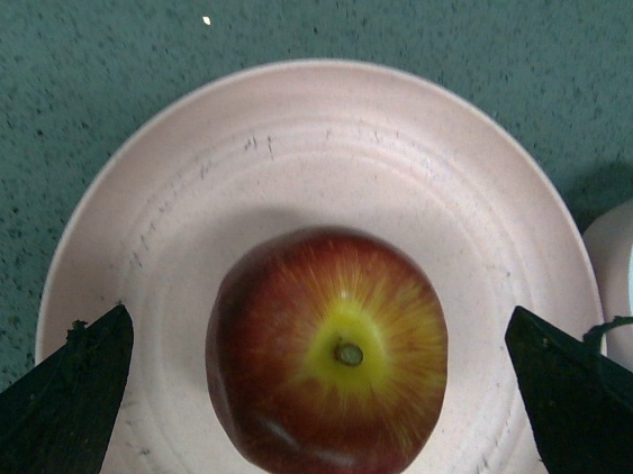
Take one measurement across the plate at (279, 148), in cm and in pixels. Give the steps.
True size ≈ 22.1 cm
Edges: (46, 281), (594, 281)
Apparent size = 594 - 46 = 548 px
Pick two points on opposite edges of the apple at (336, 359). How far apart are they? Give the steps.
True size ≈ 6.8 cm
Edges: (206, 359), (446, 359)
Apparent size = 446 - 206 = 240 px
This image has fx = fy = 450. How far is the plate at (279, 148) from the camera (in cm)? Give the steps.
Depth = focal length · true size / apparent size = 450 · 22.1 / 548 = 18.1 cm
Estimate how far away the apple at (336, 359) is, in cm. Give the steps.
Depth = focal length · true size / apparent size = 450 · 6.8 / 240 = 12.8 cm
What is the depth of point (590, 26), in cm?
26.4
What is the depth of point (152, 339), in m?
0.176
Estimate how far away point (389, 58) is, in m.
0.230
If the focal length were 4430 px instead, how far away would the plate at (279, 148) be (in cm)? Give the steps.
Depth = focal length · true size / apparent size = 4430 · 22.1 / 548 = 178.7 cm
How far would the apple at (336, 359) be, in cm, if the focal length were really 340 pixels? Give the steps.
Depth = focal length · true size / apparent size = 340 · 6.8 / 240 = 9.6 cm
